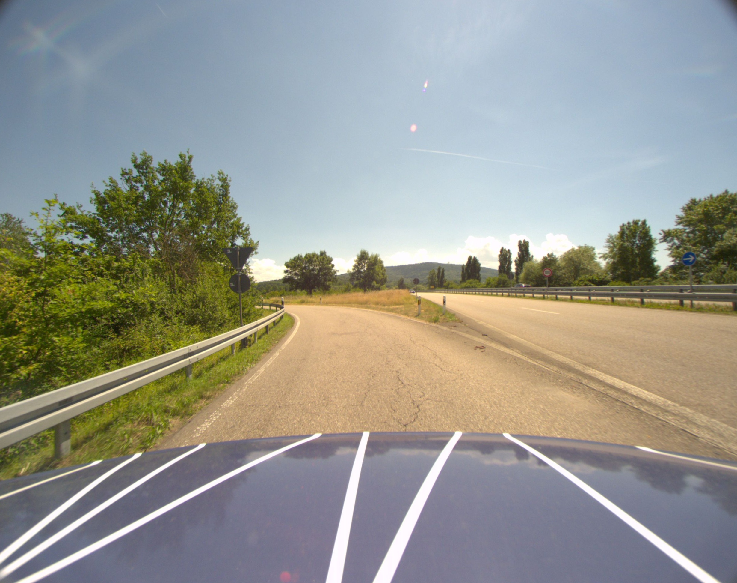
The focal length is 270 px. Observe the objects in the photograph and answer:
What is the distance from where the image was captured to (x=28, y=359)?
12.5 feet

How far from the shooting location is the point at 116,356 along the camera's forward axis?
7.08 meters

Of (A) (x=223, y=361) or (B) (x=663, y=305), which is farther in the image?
(B) (x=663, y=305)

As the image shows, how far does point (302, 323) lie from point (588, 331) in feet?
41.2

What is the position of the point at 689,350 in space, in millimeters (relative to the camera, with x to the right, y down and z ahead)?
(6678, 1235, 5726)

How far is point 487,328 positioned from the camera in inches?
390

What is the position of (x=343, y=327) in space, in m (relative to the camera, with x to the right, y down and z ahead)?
(-1.20, 1.65, 12.47)

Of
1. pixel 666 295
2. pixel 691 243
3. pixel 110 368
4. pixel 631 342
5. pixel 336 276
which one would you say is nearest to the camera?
pixel 110 368

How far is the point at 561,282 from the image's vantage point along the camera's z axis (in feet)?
199

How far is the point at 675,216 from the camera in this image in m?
37.5

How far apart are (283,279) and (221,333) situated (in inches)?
1850

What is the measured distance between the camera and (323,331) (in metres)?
11.4

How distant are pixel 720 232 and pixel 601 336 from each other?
39.9m

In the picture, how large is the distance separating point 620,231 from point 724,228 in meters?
15.4

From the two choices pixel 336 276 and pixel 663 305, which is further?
pixel 336 276

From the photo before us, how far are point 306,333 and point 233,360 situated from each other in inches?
193

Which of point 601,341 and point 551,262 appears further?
point 551,262

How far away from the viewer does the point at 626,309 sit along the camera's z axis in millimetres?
13744

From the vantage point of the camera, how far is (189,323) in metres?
9.54

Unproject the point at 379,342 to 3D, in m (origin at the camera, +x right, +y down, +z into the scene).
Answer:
(0.32, 1.60, 8.47)

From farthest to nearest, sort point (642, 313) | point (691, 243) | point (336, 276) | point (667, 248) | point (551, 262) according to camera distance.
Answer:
point (551, 262) > point (336, 276) > point (667, 248) > point (691, 243) > point (642, 313)

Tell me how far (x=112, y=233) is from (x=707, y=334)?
25419mm

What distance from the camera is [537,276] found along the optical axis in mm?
63470
